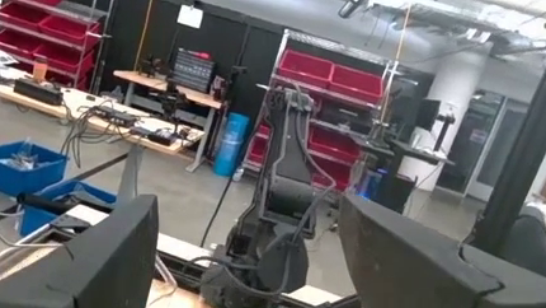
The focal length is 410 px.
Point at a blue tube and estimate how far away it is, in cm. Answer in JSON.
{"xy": [226, 164], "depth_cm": 452.4}
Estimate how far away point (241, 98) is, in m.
4.625
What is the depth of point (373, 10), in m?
4.676
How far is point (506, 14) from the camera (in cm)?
421.3
